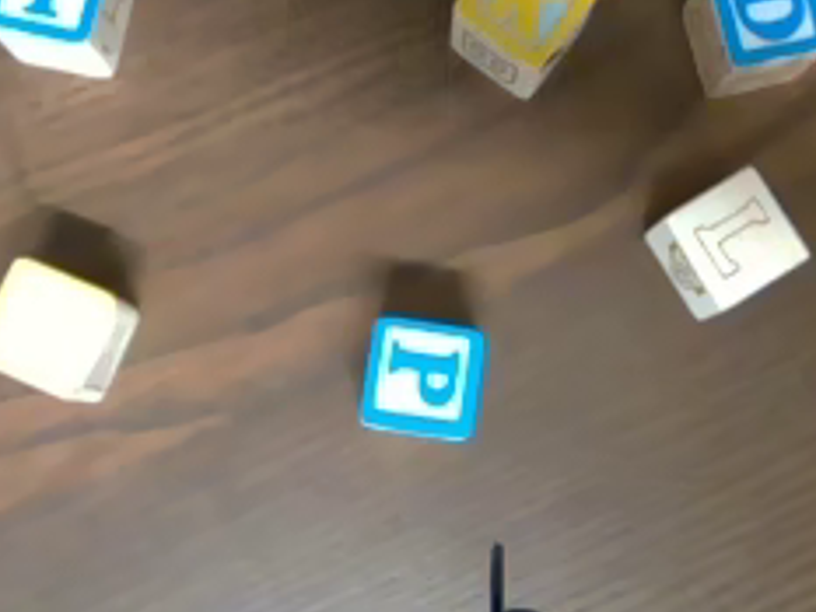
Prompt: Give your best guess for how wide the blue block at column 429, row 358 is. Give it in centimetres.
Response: 3.0 cm

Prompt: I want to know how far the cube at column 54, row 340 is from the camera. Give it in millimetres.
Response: 305 mm

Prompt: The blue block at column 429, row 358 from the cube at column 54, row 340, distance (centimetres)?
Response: 10.1 cm

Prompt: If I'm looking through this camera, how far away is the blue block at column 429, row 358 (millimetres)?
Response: 307 mm

